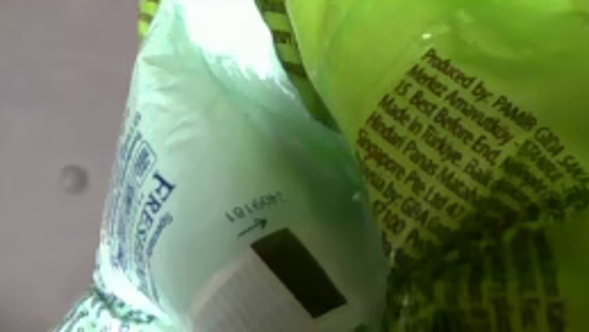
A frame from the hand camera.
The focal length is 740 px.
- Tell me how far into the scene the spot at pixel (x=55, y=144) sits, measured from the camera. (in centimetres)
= 16.8
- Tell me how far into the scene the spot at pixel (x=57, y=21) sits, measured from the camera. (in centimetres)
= 16.2
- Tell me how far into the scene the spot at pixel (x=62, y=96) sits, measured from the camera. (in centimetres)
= 16.6
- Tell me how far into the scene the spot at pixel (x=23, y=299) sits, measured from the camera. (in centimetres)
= 17.6
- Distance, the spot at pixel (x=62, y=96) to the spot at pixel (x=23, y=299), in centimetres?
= 4.9
